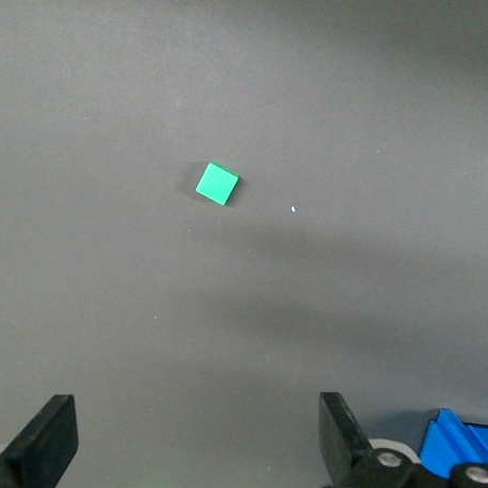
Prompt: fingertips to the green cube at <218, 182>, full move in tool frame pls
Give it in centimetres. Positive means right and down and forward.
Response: (0.2, -12.5, 31.4)

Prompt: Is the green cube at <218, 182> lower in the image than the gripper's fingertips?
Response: no

